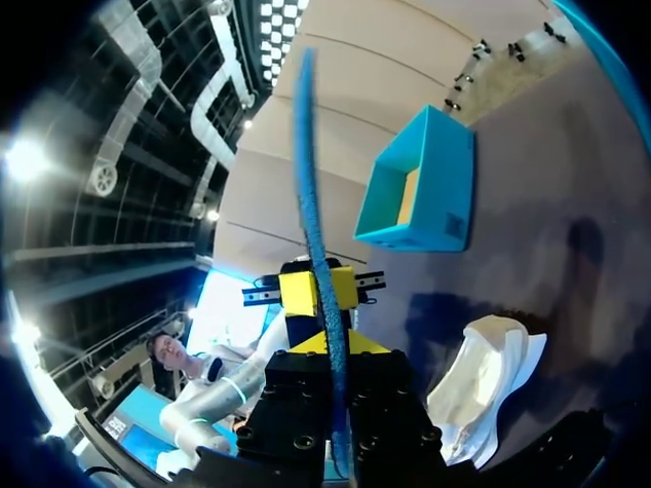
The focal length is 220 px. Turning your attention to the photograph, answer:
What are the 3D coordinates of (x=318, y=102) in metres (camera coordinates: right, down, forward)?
(-0.093, -1.465, 1.894)

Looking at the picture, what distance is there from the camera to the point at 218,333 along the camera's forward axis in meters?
1.624

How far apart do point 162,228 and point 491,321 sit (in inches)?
233.88

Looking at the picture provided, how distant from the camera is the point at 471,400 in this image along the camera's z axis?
18.7 centimetres

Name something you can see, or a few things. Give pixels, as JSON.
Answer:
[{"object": "insole", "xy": [310, 153]}]

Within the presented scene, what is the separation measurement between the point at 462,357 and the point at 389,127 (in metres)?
2.318

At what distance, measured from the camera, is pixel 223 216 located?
1.852m

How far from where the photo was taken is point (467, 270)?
0.340 metres

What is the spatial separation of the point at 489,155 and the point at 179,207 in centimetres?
608.5

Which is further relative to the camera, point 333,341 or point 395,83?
point 395,83

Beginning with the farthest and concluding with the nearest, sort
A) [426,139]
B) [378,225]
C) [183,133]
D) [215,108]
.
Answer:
[215,108] > [183,133] > [378,225] > [426,139]

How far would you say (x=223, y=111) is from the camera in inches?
173.95

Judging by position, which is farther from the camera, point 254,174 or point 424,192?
point 254,174

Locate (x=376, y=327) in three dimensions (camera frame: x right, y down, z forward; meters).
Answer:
(0.162, 0.269, 0.650)

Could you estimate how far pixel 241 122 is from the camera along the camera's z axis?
5.165m

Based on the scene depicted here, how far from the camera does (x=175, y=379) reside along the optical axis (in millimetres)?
4178

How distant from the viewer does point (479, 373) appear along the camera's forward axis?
20.0 cm

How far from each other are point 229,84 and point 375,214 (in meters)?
5.778
